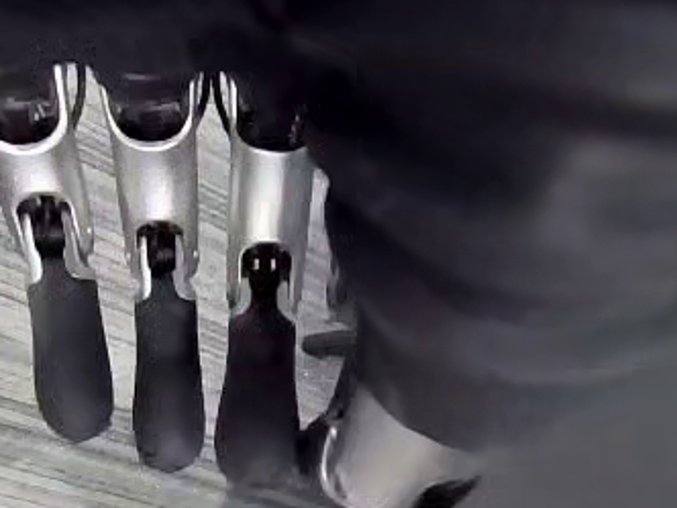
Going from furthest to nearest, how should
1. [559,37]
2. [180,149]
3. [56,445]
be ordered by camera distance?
1. [56,445]
2. [180,149]
3. [559,37]

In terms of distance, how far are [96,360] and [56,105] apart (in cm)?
4.7

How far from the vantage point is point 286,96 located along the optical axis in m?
0.071

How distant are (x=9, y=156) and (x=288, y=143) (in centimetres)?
4.6

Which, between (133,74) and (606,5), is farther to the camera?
(133,74)

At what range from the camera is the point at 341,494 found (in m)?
0.084

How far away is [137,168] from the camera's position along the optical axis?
4.12 inches

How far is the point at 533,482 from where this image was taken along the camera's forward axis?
1.146 ft

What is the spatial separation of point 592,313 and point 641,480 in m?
0.293

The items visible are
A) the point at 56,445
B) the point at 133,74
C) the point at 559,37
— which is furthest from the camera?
the point at 56,445

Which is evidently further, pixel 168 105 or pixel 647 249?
pixel 168 105

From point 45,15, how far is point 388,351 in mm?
53

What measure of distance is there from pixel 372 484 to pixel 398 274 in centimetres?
3.1

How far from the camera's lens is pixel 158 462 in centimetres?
11.7

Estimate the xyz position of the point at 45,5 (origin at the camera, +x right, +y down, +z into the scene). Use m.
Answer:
(-0.031, -0.026, 0.066)

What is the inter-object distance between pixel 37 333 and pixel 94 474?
496 millimetres

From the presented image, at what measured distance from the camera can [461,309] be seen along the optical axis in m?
0.064

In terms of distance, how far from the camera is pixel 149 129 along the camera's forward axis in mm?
98

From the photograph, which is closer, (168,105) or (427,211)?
(427,211)

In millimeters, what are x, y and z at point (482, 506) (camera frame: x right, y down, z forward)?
(87, 153, 369)

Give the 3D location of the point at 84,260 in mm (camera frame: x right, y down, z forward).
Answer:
(-47, 1, 110)

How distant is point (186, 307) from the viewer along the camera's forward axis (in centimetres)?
11.8

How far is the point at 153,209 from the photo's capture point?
0.360 ft
